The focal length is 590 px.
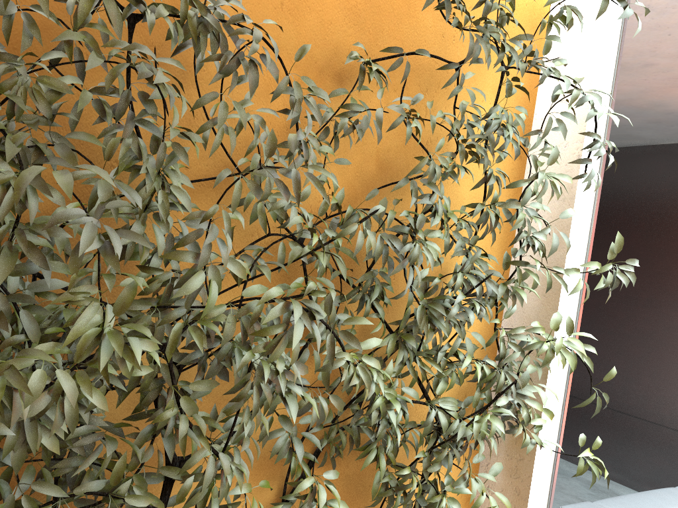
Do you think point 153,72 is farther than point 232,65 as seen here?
No

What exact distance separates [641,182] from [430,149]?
4.00 metres

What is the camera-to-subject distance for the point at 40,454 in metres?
1.48

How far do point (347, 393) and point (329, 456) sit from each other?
270mm

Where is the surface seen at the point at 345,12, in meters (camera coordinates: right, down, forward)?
(0.02, -0.76, 1.86)

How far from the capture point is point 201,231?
3.99 ft

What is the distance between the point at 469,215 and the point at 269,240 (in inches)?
25.8

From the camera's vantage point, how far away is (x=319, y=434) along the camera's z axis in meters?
1.94

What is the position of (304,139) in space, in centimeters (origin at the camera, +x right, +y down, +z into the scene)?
(-10, -32, 166)

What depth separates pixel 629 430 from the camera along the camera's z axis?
5.10 m

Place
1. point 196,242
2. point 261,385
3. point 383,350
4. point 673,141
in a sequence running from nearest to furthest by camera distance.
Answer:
point 261,385 → point 196,242 → point 383,350 → point 673,141

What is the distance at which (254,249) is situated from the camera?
1497mm

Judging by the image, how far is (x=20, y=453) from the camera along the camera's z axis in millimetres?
1108

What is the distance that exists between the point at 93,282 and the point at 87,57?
582 mm

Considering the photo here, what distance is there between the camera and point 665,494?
2921 millimetres

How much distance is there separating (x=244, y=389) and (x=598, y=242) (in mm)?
5099

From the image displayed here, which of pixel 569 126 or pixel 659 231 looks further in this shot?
pixel 659 231

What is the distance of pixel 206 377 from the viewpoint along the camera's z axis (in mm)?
1357

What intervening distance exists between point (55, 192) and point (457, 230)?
4.06 ft

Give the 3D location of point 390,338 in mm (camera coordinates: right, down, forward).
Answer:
(160, 262, 1805)

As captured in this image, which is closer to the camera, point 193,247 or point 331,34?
point 193,247

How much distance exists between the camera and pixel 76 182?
1471 mm

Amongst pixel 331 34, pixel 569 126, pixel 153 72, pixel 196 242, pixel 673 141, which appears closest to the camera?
pixel 153 72
